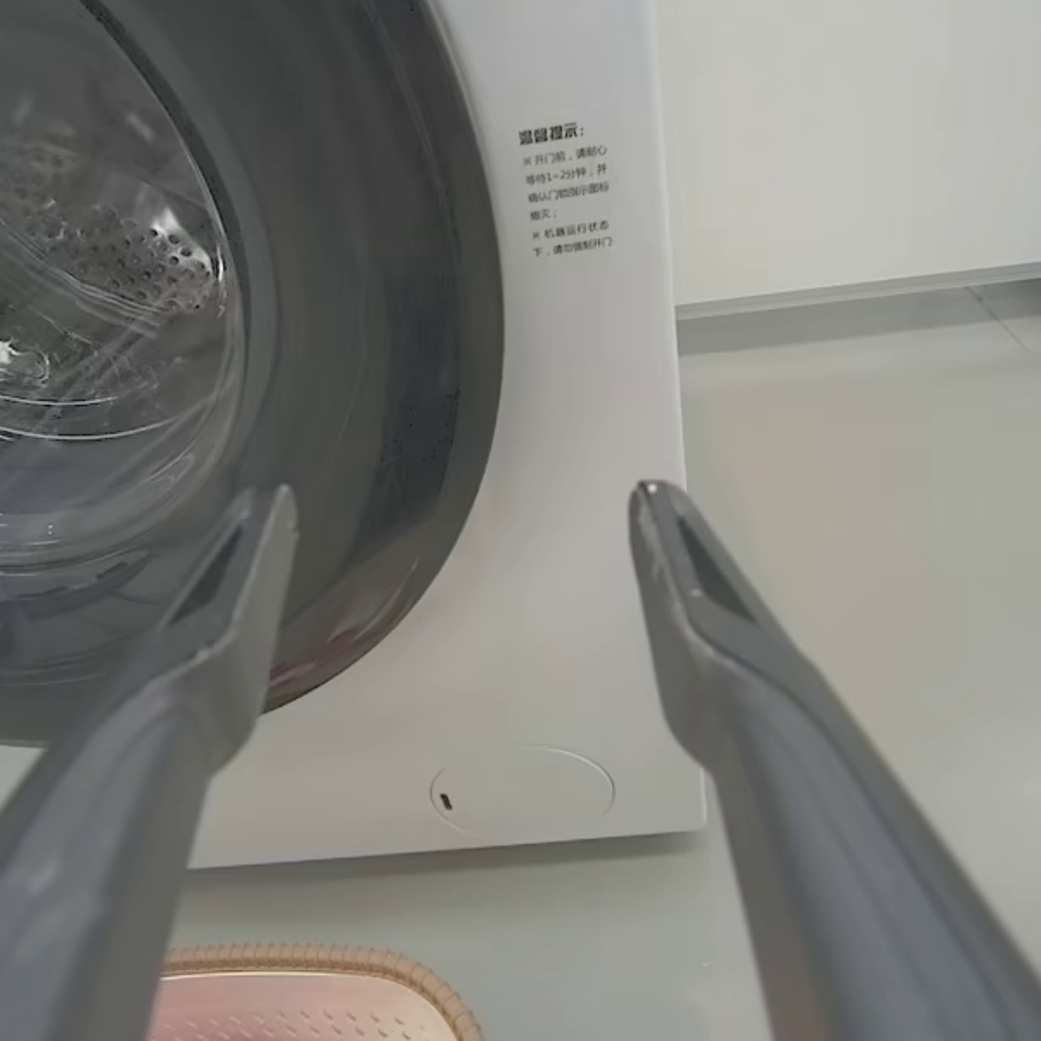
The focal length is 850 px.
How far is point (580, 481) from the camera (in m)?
0.35
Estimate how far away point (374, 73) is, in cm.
23.5
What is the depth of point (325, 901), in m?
0.53
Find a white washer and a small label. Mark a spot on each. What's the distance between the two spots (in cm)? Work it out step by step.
White washer: pixel (479, 739), depth ≈ 44.7 cm
Small label: pixel (564, 159), depth ≈ 27.9 cm
Difference in the image plane ≈ 25.5 cm
Depth difference = 44.7 − 27.9 = 16.8 cm
Total distance = √(difference in the image plane² + depth difference²) = √(25.5² + 16.8²) = 30.5 cm
